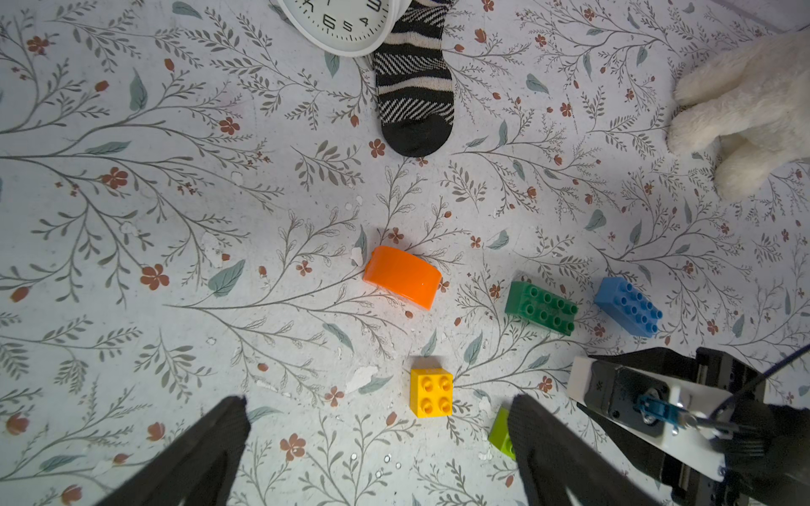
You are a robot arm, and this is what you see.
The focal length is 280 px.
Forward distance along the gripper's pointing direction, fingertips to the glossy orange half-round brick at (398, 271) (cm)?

13.3

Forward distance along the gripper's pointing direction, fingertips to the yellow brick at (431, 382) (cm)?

10.2

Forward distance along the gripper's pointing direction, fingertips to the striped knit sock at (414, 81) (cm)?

24.6

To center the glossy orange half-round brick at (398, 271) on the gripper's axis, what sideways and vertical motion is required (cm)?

1.0 to the right, then 2.7 down

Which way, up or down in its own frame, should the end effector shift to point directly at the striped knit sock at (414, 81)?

up

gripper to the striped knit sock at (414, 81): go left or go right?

right

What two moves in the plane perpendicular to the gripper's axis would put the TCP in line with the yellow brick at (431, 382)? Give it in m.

0.038 to the right, then 0.110 down

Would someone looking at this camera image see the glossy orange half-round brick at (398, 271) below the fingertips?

no

